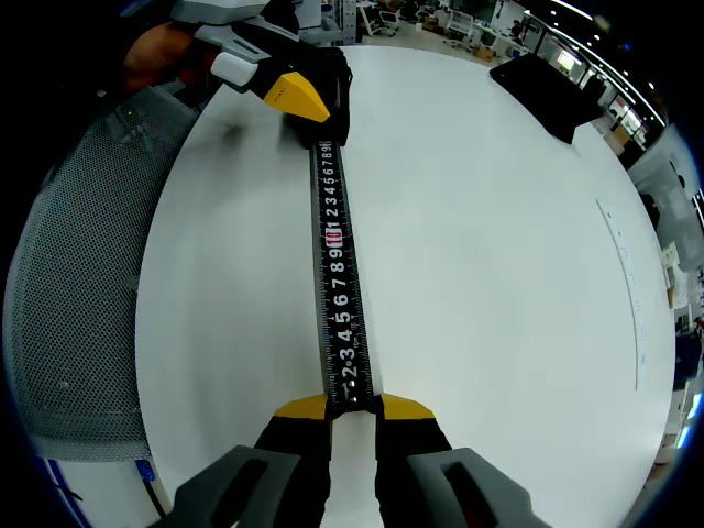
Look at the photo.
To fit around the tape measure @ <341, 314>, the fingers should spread 23 millimetres.
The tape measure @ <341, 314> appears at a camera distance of 120 millimetres.
